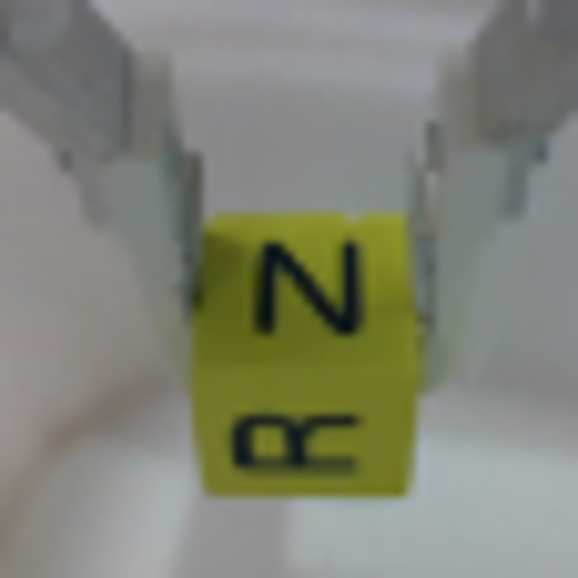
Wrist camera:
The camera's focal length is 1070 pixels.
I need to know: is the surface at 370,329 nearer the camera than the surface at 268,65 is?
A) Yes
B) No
A)
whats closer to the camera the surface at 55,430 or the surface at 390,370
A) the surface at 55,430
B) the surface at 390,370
B)
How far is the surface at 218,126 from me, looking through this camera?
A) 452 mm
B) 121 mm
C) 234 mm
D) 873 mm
C)
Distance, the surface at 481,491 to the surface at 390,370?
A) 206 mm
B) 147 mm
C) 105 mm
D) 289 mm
C)
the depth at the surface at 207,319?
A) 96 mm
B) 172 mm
B)
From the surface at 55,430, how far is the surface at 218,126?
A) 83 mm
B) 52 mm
A)
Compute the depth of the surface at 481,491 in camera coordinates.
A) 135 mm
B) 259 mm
B)
